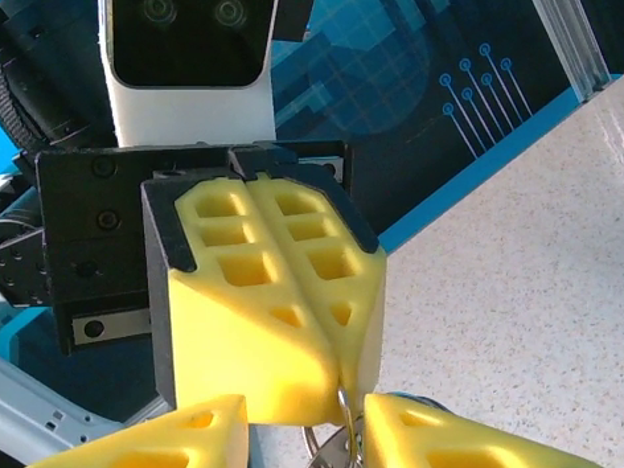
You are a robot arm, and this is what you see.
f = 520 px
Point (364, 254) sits 12 centimeters from the camera.
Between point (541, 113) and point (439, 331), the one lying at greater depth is point (541, 113).
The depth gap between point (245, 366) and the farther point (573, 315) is 38 centimeters.
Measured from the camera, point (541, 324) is 50 centimeters away.
